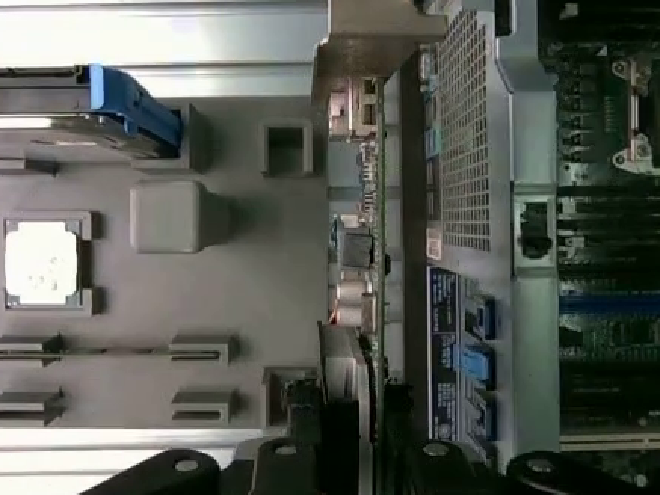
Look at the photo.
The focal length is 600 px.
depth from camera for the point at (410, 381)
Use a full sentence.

The scene depth at the point at (410, 381) is 36.9 cm.

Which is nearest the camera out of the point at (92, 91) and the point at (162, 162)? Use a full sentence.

Of the point at (162, 162) and the point at (92, 91), the one nearer the lens is the point at (92, 91).

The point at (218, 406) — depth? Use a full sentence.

The camera sees the point at (218, 406) at a depth of 35.0 cm.

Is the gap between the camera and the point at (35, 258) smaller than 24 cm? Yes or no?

no

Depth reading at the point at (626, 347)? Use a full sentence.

The depth of the point at (626, 347) is 36.6 cm.

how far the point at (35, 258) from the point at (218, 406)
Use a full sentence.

The distance separating the point at (35, 258) and the point at (218, 406) is roughly 14.1 cm.

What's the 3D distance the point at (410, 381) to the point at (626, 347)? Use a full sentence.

The segment joining the point at (410, 381) and the point at (626, 347) has a length of 13.3 cm.

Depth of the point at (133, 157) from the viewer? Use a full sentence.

Along the camera's viewing axis, the point at (133, 157) is 32.4 cm out.

